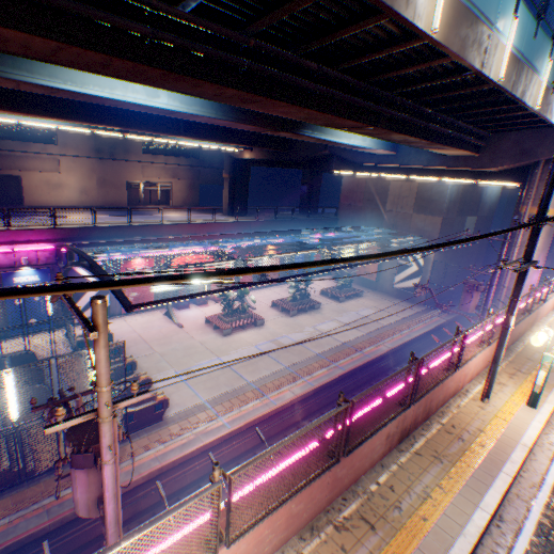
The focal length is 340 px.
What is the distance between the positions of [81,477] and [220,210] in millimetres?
46647

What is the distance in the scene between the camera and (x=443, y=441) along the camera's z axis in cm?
833

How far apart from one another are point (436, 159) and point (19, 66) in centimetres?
2249

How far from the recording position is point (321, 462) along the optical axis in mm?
5640

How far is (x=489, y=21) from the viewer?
1033 cm

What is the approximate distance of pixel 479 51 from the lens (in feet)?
34.4

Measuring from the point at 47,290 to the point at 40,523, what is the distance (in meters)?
14.8

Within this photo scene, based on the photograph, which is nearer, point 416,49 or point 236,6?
point 236,6

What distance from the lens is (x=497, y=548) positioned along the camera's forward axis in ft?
20.4

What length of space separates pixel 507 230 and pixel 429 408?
6.88 metres

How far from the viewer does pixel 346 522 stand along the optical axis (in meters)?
6.12

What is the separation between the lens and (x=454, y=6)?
8892mm

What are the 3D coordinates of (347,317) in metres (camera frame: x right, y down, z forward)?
(6.22, 3.62, 30.83)

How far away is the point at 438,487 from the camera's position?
7054 mm

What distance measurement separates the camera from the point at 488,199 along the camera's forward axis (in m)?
40.4

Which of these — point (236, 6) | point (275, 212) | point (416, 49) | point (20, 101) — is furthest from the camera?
point (275, 212)

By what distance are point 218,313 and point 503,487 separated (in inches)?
881

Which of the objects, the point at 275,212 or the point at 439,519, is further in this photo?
the point at 275,212

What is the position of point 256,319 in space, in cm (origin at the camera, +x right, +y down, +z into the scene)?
(-166, 337, 2701)

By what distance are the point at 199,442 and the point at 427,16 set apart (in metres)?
17.0

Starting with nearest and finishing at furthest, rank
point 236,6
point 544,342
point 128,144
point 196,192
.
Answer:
point 236,6
point 544,342
point 128,144
point 196,192

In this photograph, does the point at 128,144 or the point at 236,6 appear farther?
the point at 128,144

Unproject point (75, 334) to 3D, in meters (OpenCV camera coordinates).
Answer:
(-12.53, 3.57, 20.72)
